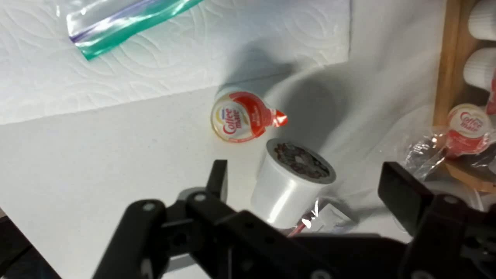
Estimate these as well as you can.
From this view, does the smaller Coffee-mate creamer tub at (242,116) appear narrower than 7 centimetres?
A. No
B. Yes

B

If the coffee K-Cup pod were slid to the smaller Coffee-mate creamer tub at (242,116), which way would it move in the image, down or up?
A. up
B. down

A

